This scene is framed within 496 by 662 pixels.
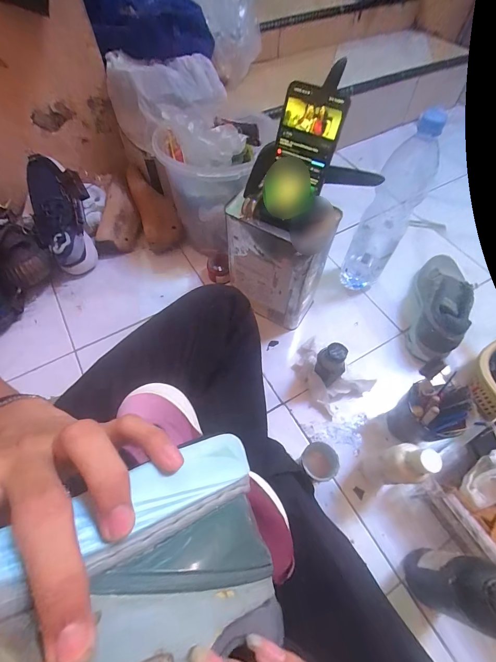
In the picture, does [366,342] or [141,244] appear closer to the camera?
[366,342]

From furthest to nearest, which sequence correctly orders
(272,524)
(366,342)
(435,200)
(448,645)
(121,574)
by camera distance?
1. (435,200)
2. (366,342)
3. (448,645)
4. (272,524)
5. (121,574)

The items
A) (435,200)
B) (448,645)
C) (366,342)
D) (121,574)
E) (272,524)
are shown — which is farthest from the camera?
(435,200)

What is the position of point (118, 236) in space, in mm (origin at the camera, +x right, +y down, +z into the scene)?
(-303, -220, 715)

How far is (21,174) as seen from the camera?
0.720 m

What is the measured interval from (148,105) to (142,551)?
75.0 centimetres

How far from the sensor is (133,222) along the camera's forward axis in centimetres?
71.8

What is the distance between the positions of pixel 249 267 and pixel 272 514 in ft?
1.238

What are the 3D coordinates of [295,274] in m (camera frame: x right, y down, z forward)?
(0.076, -0.091, 0.494)

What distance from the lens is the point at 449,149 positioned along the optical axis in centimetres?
96.8

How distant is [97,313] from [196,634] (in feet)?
2.076

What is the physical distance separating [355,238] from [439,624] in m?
0.640

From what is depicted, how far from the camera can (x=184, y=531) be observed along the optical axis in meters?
0.145

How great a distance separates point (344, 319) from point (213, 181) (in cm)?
38.3

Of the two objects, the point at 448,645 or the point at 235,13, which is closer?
the point at 448,645

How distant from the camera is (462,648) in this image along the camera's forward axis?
404 mm

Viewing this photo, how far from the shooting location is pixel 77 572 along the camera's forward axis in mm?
107

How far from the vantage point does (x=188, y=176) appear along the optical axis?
0.545 m

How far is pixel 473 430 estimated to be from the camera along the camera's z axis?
0.449 m

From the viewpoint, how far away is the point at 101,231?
713mm

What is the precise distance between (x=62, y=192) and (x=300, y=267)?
1.861ft

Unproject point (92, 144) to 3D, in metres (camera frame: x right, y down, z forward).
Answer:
(-0.382, -0.459, 0.751)

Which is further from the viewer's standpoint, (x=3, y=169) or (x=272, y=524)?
(x=3, y=169)
